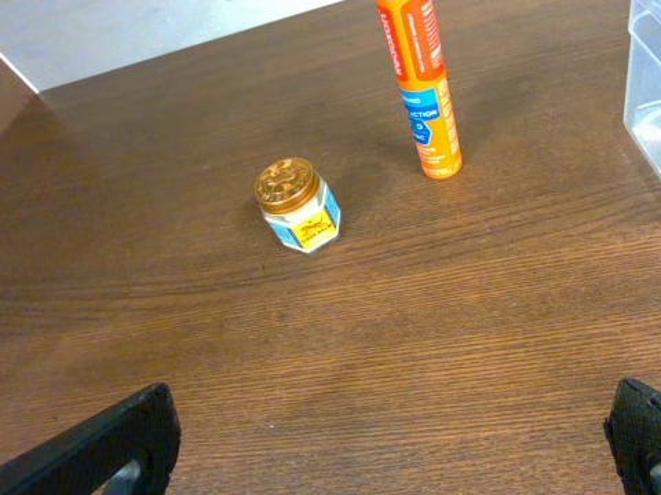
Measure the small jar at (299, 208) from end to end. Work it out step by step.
Real span ≈ 5.9 cm
Opposite edges: (276, 162), (319, 247)
Apparent span = √((319 − 276)² + (247 − 162)²) = 95 px
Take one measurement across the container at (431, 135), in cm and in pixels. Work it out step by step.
Real span ≈ 2.7 cm
Opposite edges: (401, 91), (446, 81)
Apparent span = √((446 − 401)² + (91 − 81)²) = 46 px
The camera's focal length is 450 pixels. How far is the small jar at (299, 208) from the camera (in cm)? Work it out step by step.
Depth = focal length × real span / apparent span = 450 × 5.9 / 95 = 27.9 cm
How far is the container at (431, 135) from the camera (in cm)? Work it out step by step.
Depth = focal length × real span / apparent span = 450 × 2.7 / 46 = 26.4 cm
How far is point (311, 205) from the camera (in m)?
0.267
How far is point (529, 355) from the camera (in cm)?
21.6
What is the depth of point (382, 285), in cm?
26.4
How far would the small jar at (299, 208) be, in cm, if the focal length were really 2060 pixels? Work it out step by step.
Depth = focal length × real span / apparent span = 2060 × 5.9 / 95 = 127.9 cm
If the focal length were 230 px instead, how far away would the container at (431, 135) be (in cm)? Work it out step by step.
Depth = focal length × real span / apparent span = 230 × 2.7 / 46 = 13.5 cm
